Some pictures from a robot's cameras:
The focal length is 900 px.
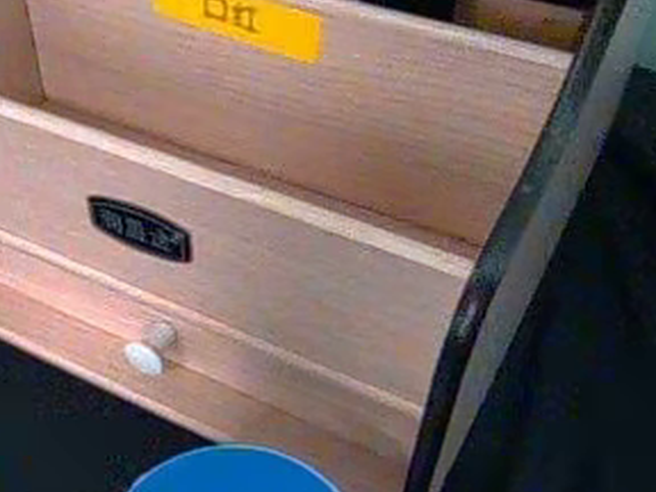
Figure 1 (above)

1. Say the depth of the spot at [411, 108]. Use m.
0.235 metres
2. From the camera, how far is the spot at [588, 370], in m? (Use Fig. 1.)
0.279 metres
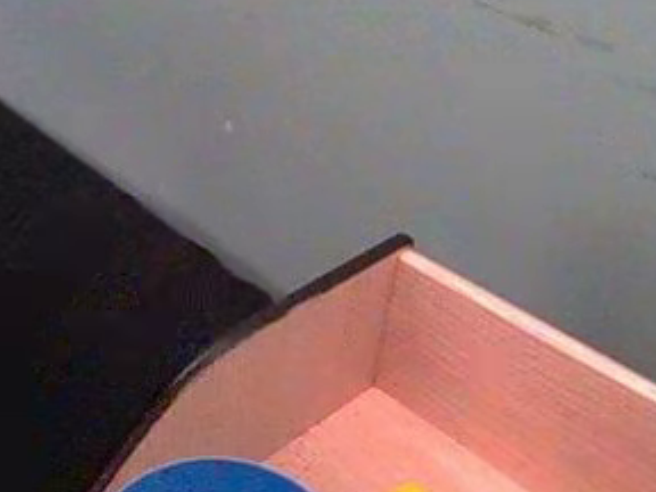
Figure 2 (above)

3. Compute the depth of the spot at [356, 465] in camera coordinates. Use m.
0.272 metres
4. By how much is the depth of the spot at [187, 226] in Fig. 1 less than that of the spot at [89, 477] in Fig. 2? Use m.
0.146 metres
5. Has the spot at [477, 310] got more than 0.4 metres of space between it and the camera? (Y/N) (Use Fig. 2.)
N
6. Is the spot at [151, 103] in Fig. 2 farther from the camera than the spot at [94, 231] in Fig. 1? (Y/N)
Y
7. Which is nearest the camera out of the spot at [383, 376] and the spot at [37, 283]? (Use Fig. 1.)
the spot at [383, 376]
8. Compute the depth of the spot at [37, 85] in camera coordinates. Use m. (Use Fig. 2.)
0.586 metres
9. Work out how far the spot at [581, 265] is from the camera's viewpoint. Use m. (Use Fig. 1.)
0.310 metres
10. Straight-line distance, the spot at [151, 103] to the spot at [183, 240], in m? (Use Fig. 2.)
0.078 metres
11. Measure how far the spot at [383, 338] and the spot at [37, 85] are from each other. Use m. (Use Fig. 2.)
0.390 metres
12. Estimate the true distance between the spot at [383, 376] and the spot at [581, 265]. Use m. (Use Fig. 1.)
0.118 metres
